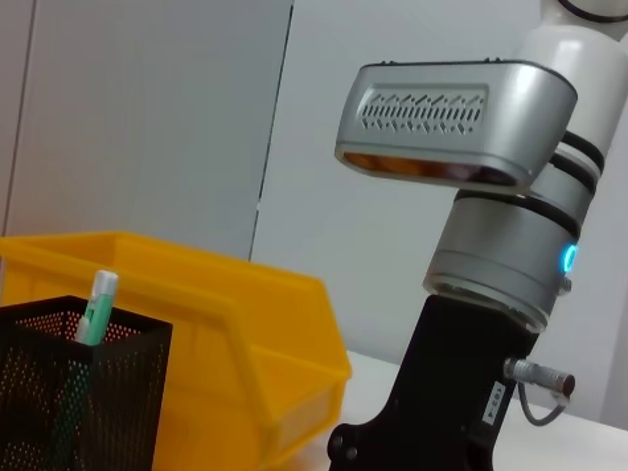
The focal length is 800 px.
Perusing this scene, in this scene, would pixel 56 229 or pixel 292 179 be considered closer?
pixel 56 229

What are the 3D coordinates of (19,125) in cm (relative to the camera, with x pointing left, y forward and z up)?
(21.1, 56.6, 7.9)

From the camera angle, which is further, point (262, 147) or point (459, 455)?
point (262, 147)

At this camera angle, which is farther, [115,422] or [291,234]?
[291,234]

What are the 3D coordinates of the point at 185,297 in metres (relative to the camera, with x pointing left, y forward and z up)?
(0.076, 0.472, -0.036)

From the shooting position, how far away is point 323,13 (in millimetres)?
910

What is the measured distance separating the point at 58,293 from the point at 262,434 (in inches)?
6.34

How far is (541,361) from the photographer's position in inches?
34.20

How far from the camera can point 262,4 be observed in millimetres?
858

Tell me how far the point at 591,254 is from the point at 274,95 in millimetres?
383

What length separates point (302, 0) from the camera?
916 mm

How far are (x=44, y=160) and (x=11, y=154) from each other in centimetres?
3.4

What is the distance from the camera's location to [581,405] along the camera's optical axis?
0.860 m

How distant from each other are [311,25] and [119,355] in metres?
0.614

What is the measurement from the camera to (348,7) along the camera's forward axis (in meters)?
0.900

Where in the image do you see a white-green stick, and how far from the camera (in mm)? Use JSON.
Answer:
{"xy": [94, 308], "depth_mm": 429}

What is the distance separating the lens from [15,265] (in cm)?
52.1

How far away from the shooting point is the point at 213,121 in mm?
813
